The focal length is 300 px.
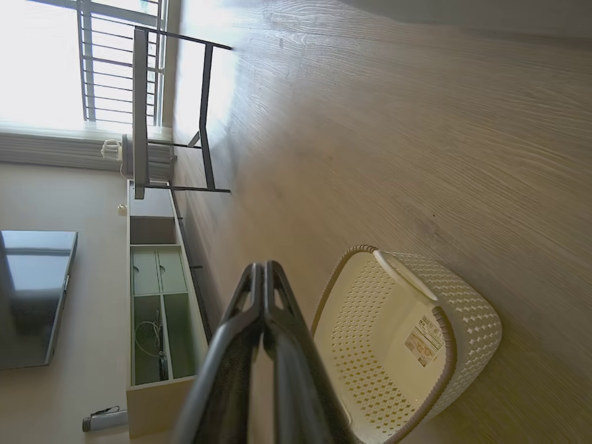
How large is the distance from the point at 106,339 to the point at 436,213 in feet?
5.825

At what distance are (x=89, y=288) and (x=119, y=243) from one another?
503mm

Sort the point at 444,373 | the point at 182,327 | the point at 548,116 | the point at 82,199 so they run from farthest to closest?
the point at 82,199 > the point at 182,327 > the point at 548,116 > the point at 444,373

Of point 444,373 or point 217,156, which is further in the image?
point 217,156

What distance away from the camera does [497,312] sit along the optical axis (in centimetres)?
46.1

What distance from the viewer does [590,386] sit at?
14.43 inches

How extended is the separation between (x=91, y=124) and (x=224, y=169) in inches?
98.99

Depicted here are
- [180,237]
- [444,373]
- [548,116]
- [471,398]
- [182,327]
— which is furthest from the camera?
[180,237]

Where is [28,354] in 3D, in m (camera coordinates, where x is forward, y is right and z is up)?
(1.286, -1.268, -0.636)

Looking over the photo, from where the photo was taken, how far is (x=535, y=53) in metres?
0.423

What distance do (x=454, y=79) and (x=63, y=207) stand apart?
2.917 metres

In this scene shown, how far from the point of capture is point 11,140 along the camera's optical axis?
2.707 m

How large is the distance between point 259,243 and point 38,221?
2.106 metres

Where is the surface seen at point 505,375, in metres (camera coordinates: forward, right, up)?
(0.448, 0.289, -0.213)

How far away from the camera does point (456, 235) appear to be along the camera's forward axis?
521mm

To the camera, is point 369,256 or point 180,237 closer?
point 369,256

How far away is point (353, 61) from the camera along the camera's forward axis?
0.752 m

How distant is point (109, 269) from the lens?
1.990m

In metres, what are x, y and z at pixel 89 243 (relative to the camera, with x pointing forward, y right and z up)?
(2.134, -1.558, -0.162)

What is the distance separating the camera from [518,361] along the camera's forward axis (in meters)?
0.435

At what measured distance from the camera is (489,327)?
1.410ft

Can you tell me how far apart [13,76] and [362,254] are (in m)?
4.005

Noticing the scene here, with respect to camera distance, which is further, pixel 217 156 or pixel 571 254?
pixel 217 156
